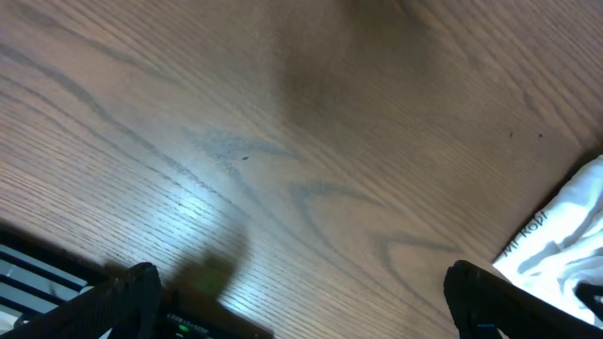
camera to the spot at pixel 464,322 longer than camera to the white shirt @ 565,240? Yes or no?
no
Give the depth of the spot at pixel 100,102 relative to the camera.
29.0 centimeters
Tell me the distance between the white shirt @ 565,240 and the spot at pixel 23,80.
59.7 centimeters
Depth to the spot at pixel 127,177, please.
30.2 centimeters
What is the Euclidean distance between the spot at pixel 464,322 and the spot at pixel 138,84?
31.5 centimeters
In three-dimensional space, how far apart are the spot at pixel 41,35 and the spot at pixel 100,102?
7.4 centimeters
